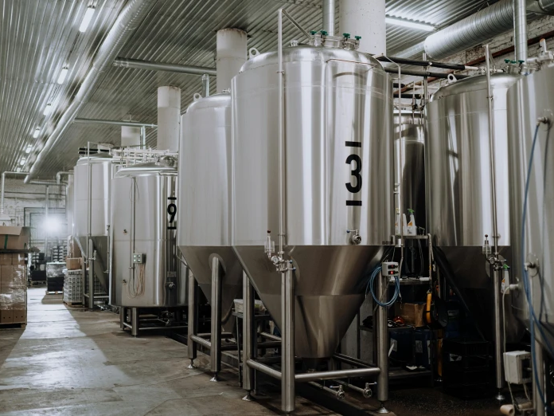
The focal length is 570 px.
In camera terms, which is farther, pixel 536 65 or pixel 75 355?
pixel 75 355

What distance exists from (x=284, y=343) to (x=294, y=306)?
28cm

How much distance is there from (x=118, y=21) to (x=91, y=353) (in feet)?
15.8

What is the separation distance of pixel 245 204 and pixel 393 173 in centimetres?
124

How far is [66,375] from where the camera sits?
6060mm

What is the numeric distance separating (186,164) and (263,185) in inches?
87.1

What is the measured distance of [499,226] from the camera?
16.1 feet

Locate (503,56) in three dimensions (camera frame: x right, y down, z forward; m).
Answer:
(3.68, -2.45, 9.26)

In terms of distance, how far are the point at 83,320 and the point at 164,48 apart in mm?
5523

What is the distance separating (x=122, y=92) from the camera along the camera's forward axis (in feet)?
46.2

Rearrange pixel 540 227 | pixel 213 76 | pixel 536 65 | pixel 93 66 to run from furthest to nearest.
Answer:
pixel 213 76
pixel 93 66
pixel 536 65
pixel 540 227

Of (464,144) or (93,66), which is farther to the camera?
(93,66)

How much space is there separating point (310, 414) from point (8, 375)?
341cm

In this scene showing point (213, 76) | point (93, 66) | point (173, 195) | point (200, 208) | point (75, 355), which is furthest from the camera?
point (213, 76)

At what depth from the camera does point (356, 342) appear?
557 centimetres

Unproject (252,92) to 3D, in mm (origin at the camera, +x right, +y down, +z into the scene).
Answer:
(-194, -920, 4572)

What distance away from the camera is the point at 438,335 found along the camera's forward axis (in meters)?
5.41

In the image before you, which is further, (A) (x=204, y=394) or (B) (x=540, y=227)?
(A) (x=204, y=394)

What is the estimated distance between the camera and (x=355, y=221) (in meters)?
4.27

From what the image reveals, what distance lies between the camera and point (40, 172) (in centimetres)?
2541

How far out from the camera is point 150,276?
8.78 m

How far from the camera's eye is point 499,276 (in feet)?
15.9

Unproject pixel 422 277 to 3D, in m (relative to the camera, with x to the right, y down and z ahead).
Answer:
(1.42, 0.68, 5.59)
